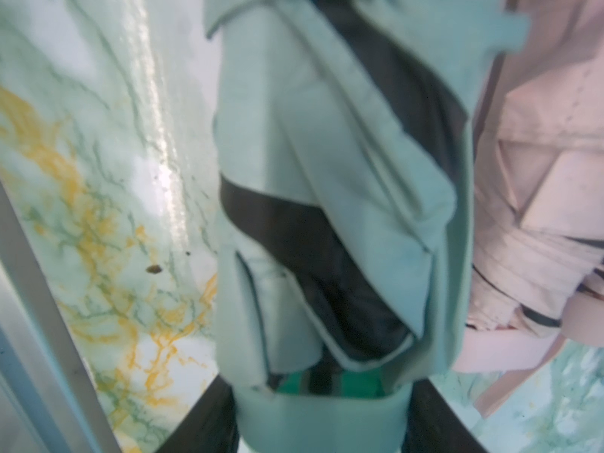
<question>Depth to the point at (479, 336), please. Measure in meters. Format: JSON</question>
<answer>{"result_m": 0.097}</answer>
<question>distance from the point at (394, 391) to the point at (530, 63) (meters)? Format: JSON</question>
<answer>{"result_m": 0.091}</answer>
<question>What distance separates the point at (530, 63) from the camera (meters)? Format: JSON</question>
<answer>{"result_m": 0.068}</answer>
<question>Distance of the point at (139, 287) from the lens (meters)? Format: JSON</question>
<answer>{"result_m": 0.094}</answer>
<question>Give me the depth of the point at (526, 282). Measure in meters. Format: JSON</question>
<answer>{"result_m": 0.082}</answer>
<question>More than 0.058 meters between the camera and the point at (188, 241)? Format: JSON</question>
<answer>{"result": true}</answer>
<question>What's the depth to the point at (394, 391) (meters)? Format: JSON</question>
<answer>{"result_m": 0.065}</answer>
